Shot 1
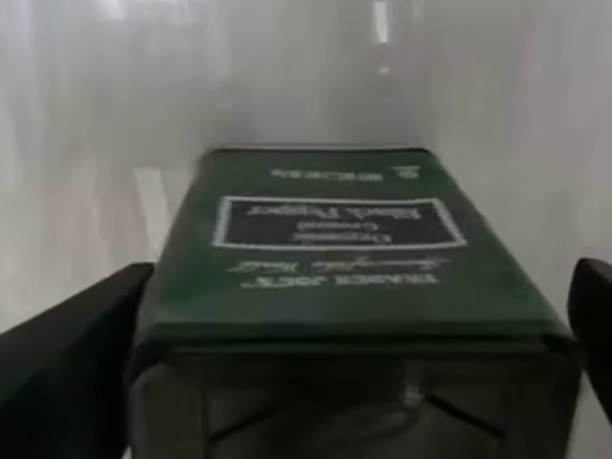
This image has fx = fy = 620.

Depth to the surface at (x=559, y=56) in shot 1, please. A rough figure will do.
15 cm

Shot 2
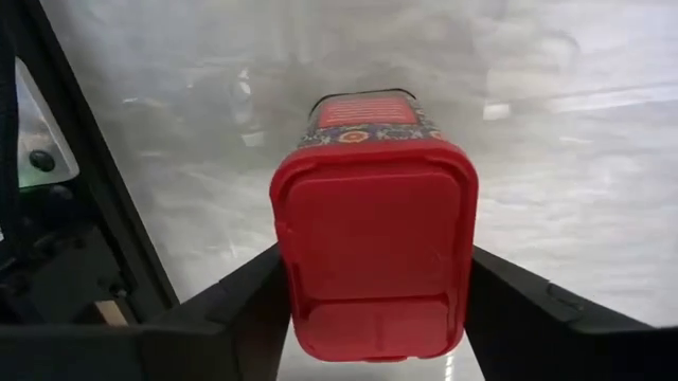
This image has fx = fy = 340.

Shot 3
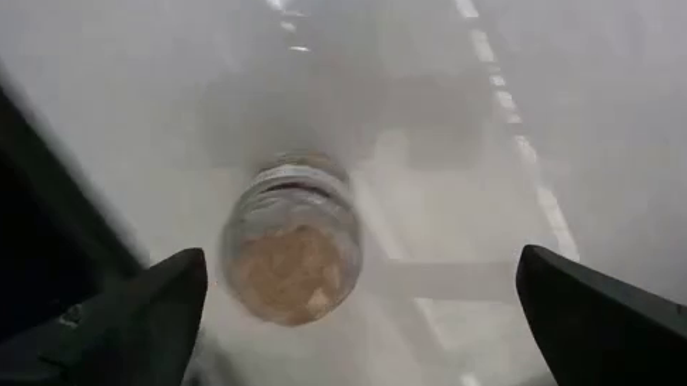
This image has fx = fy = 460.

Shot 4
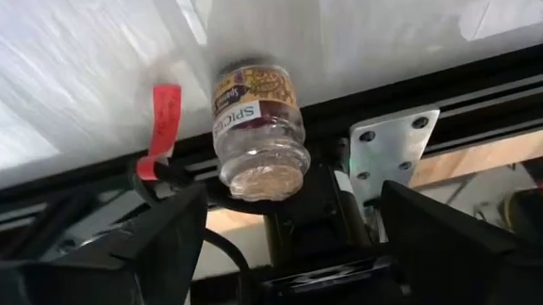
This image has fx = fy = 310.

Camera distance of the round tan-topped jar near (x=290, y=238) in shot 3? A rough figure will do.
12 cm

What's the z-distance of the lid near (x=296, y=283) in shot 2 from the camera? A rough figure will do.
9 cm

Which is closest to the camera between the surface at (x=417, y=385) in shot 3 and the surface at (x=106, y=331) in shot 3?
The surface at (x=106, y=331) in shot 3

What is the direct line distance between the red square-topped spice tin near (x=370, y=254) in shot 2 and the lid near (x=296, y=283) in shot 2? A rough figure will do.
2 cm

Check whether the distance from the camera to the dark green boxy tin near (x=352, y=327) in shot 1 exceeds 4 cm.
Yes

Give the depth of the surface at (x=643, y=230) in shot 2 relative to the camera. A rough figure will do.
17 cm

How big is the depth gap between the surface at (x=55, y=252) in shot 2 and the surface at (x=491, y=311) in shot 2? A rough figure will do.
5 cm

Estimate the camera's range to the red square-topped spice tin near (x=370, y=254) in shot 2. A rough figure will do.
8 cm

